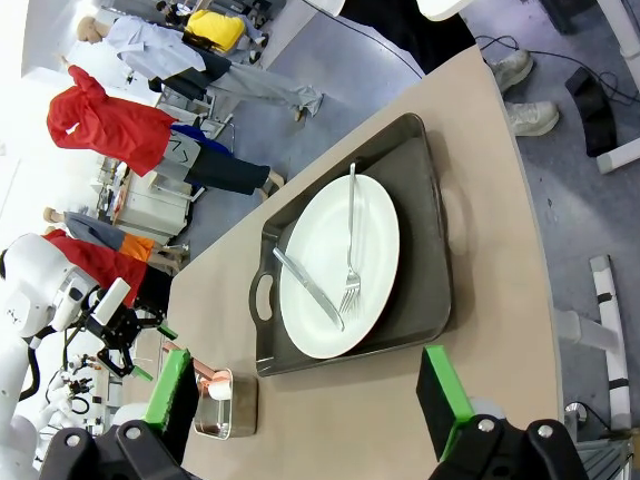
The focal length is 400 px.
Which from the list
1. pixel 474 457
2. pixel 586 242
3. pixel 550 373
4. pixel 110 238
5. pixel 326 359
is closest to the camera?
pixel 474 457

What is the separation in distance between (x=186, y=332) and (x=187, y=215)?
3896 mm

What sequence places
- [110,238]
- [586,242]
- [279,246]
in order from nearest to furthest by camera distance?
1. [279,246]
2. [586,242]
3. [110,238]

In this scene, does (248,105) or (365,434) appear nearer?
(365,434)

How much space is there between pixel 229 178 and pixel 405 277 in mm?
2283

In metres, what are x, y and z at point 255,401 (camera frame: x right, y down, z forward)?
(-0.112, 0.280, 0.655)

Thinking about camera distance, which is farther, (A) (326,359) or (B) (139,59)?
(B) (139,59)

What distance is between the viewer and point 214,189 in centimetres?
421.7

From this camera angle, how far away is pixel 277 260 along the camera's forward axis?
712mm

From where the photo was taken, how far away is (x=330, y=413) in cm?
50.5

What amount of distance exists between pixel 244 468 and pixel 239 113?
3.820 meters

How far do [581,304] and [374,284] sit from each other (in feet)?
2.693

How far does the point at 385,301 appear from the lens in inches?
17.48

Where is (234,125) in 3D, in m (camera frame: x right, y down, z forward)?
(-0.894, -1.205, 4.046)

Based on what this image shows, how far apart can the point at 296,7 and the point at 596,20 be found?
10.344ft

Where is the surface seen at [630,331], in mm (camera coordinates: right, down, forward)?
(810, 230, 808)

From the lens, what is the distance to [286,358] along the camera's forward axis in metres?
0.618

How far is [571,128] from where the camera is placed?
108.7 centimetres

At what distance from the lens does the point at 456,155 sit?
447 millimetres

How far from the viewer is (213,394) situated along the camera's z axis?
71.5 cm

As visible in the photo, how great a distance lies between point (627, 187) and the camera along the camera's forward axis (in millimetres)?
903

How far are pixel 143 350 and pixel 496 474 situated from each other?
2263 millimetres

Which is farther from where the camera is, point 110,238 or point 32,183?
point 32,183
